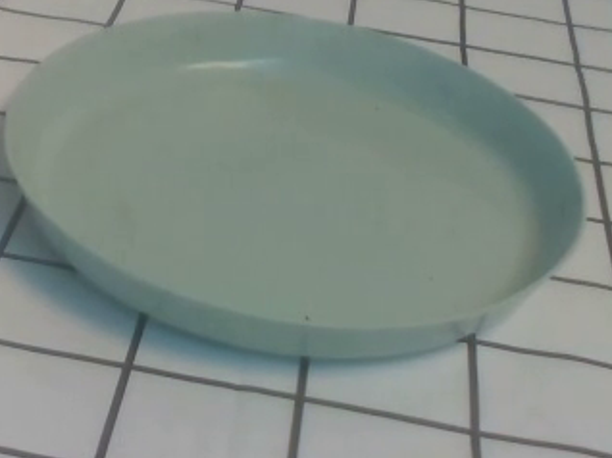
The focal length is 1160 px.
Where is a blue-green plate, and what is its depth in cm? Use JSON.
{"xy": [291, 176], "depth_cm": 41.0}
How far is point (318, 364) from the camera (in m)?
0.346
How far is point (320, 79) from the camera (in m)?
0.458
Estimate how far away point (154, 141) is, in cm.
41.8
